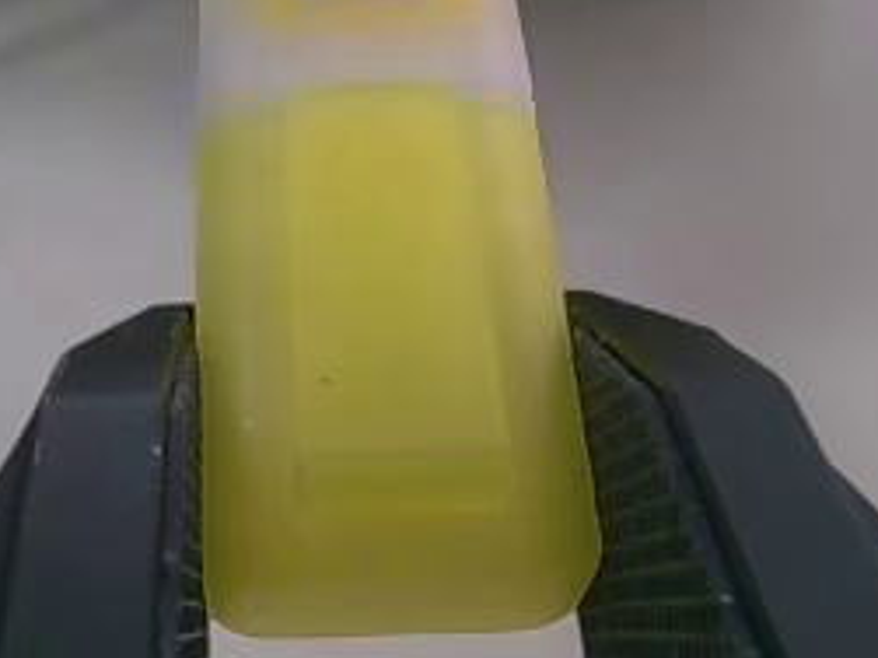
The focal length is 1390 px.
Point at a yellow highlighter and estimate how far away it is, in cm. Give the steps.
Pixel: (351, 131)
Edge pixels: (202, 100), (531, 89)
Apparent size = √((531 - 202)² + (100 - 89)²) = 329 px
Actual size ≈ 2.4 cm
Distance = focal length × actual size / apparent size = 1390 × 2.4 / 329 = 10.1 cm
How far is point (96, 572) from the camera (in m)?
0.07
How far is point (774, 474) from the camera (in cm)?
6.9
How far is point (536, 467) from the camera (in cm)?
8.4
